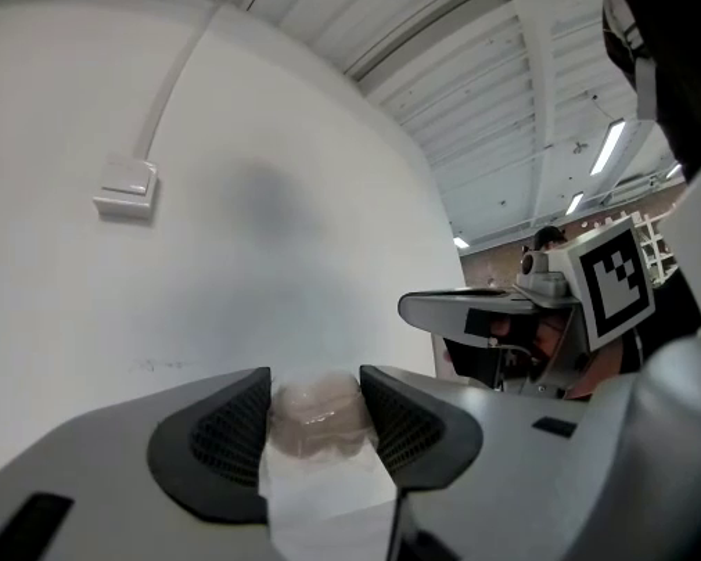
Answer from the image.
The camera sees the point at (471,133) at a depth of 1.642 metres.
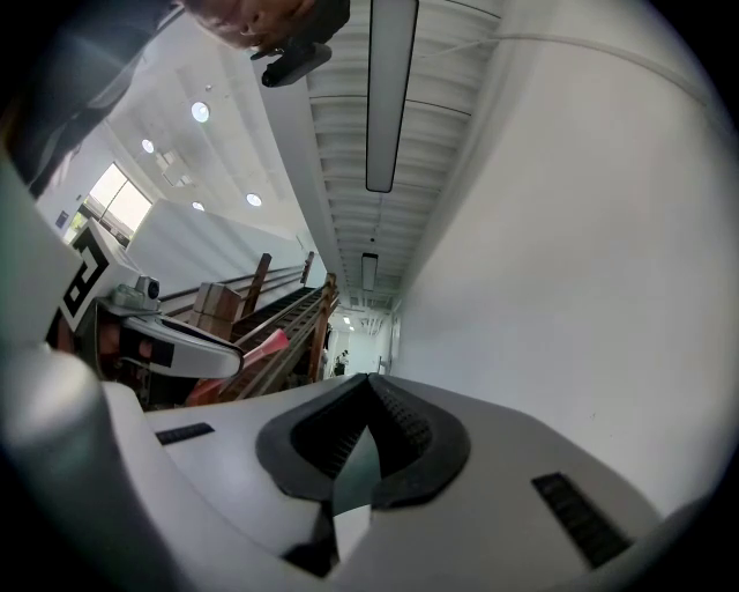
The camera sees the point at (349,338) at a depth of 3.641 metres.
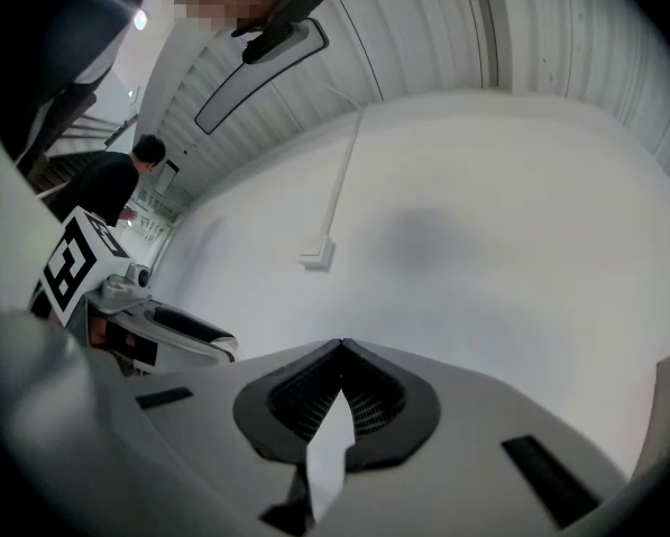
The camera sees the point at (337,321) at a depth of 0.393 metres.
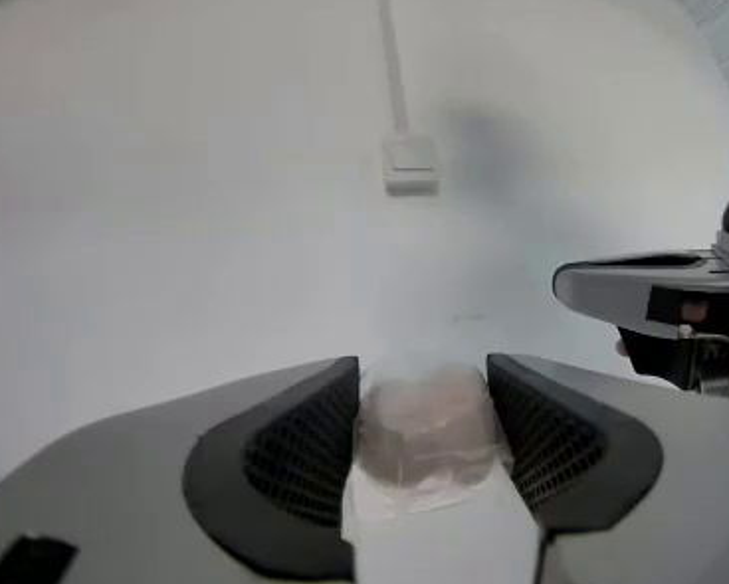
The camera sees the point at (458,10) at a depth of 0.454 metres.
